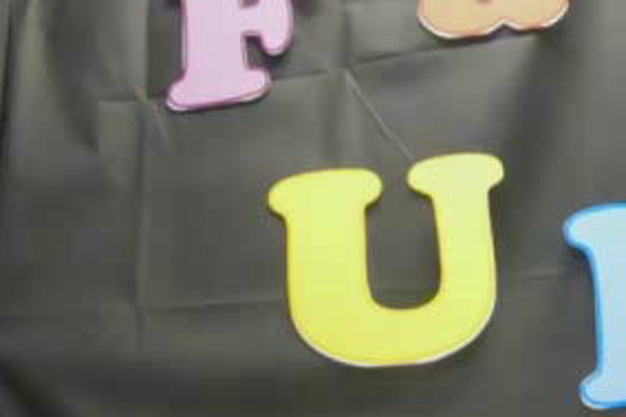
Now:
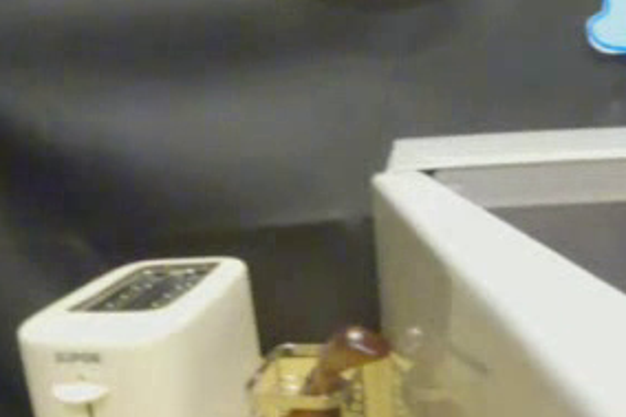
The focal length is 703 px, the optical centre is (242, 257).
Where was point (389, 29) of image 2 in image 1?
[417, 392]
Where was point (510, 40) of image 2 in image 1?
[516, 400]
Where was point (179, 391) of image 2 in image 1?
out of view
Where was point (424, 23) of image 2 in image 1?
[446, 386]
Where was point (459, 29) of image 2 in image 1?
[475, 391]
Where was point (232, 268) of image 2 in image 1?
out of view
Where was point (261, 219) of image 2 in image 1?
out of view
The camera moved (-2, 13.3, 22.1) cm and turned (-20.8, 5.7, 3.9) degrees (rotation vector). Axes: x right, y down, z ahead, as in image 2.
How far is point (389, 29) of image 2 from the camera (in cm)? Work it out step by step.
In image 1: (417, 392)
Lens distortion: too large to triangulate
Depth ≈ 72.1 cm
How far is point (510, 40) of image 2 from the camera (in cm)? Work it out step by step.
In image 1: (516, 400)
Lens distortion: too large to triangulate
Depth ≈ 70.8 cm
